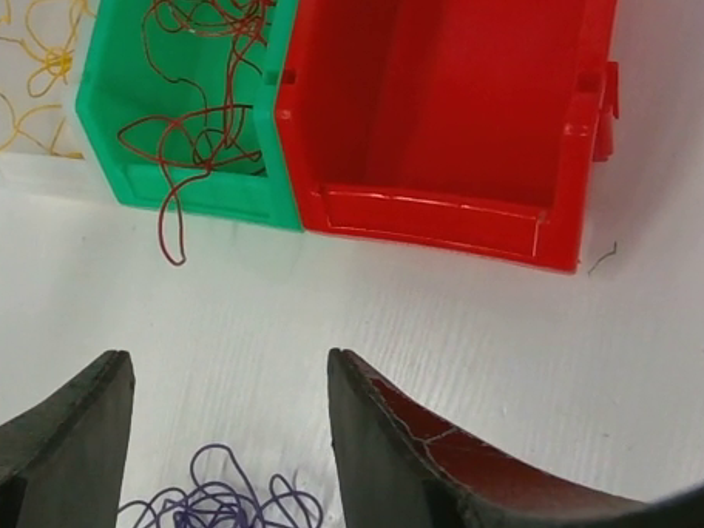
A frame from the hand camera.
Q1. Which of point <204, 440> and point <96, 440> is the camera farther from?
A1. point <204, 440>

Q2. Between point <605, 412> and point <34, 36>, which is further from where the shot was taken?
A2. point <34, 36>

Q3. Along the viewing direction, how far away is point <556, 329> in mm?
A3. approx. 301 mm

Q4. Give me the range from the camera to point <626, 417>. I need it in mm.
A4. approx. 285 mm

